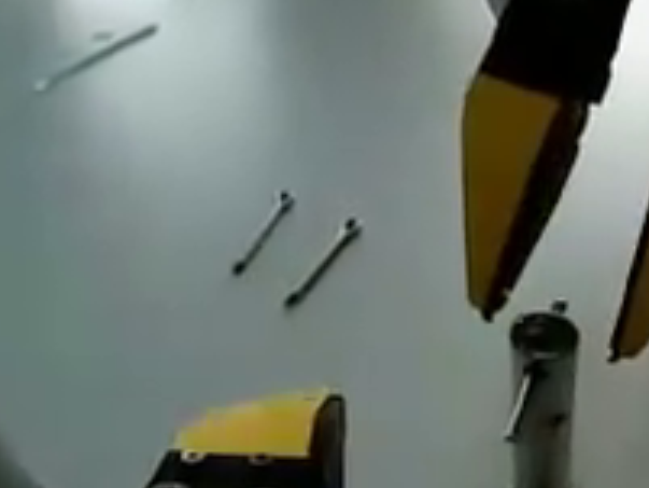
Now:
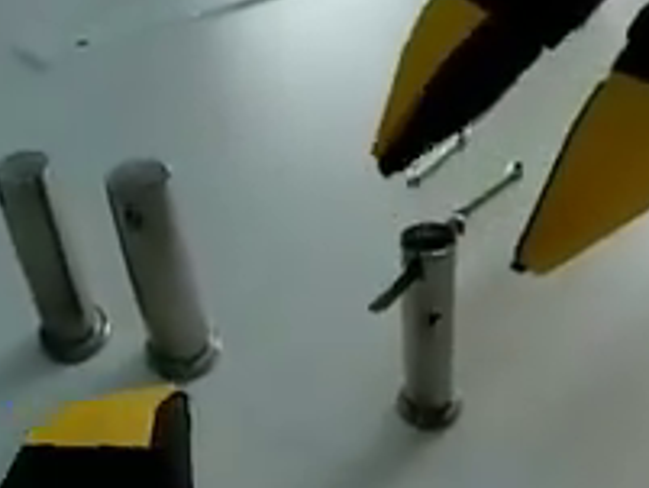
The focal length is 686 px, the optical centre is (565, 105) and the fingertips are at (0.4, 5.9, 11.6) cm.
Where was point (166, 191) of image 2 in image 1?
out of view
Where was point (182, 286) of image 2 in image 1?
[3, 465]
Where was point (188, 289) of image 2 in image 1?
[11, 466]
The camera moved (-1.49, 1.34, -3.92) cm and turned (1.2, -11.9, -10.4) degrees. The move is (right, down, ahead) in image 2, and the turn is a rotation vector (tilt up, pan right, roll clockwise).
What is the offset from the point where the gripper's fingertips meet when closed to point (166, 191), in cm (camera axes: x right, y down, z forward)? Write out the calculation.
In image 1: out of view, so can't triangulate
Estimated depth ≈ 15.8 cm
Right of the camera ≈ -10.6 cm
Down from the camera ≈ 2.3 cm
Offset = (right, down, depth) - fingertips = (-10.6, 2.3, 15.8) - (0.4, 5.9, 11.6) = (-11.0, -3.6, 4.2) cm
Between the fingers? no
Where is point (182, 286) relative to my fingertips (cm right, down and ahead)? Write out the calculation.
In image 1: (3, 465)
Lens distortion: too large to triangulate
Estimated depth ≈ 16.7 cm
Right of the camera ≈ -10.8 cm
Down from the camera ≈ 5.1 cm
Offset = (right, down, depth) - fingertips = (-10.8, 5.1, 16.7) - (0.4, 5.9, 11.6) = (-11.2, -0.8, 5.1) cm
Between the fingers? no
